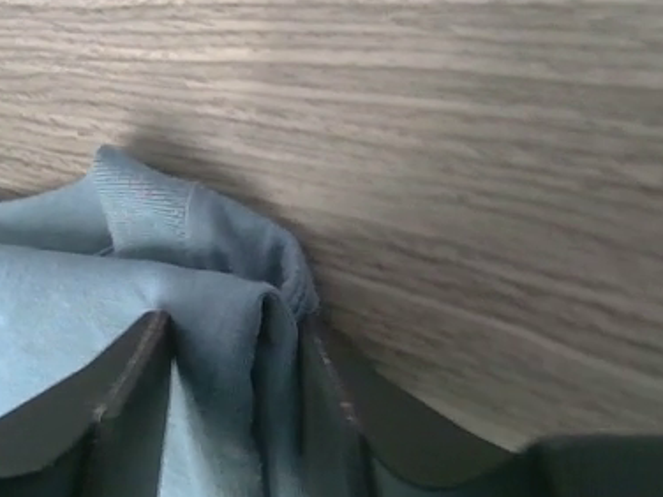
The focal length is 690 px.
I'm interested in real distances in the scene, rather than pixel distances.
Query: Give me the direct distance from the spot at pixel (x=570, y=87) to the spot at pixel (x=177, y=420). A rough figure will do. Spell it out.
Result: Eleven centimetres.
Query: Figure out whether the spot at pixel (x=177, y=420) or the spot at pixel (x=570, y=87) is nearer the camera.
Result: The spot at pixel (x=570, y=87).
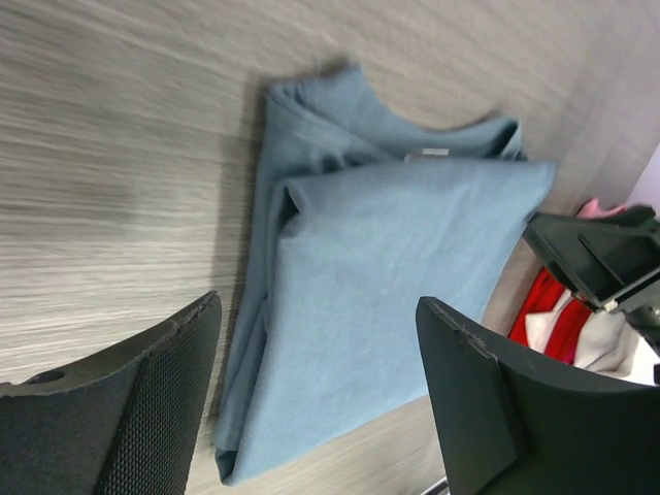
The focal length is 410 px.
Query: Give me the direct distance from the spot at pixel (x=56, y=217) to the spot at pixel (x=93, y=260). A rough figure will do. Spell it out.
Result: Two centimetres.
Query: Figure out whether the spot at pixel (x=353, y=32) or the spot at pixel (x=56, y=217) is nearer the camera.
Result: The spot at pixel (x=56, y=217).
